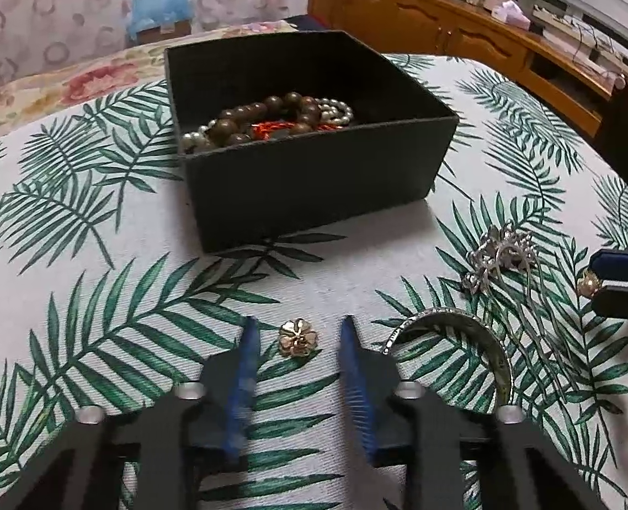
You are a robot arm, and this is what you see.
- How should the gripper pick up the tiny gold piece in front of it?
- Gently, by its outer edges
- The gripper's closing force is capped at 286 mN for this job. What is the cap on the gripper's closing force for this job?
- The closing force is capped at 286 mN.
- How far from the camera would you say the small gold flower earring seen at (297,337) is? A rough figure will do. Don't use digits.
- One hundred twenty-seven millimetres.
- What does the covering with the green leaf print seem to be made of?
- It seems to be made of woven fabric.
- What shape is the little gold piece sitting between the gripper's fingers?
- Like a small flower
